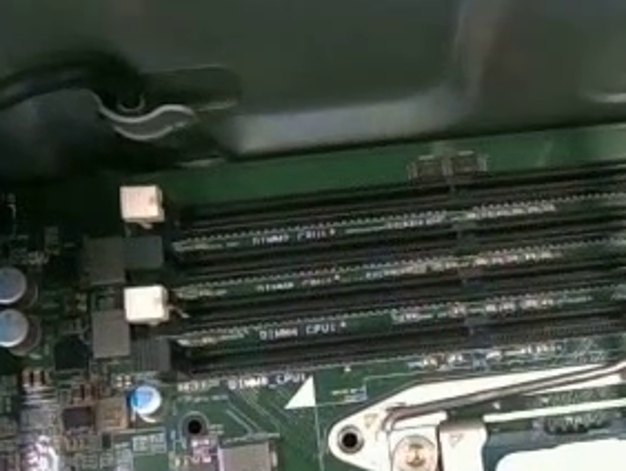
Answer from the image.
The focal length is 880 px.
Q1. Checking: how far is the spot at pixel <67, 414> from my camera right now?
1) 29.6 centimetres
2) 11.4 centimetres
3) 7.1 centimetres
4) 18.4 centimetres
A1. 4) 18.4 centimetres

Q2. Checking: how far is the spot at pixel <482, 436> from my camera right now?
1) 25.1 centimetres
2) 11.7 centimetres
3) 36.7 centimetres
4) 17.2 centimetres
A2. 4) 17.2 centimetres

Q3. Checking: how far is the spot at pixel <562, 258> from my camera right now?
1) 11.1 centimetres
2) 18.6 centimetres
3) 31.2 centimetres
4) 52.2 centimetres
A3. 2) 18.6 centimetres

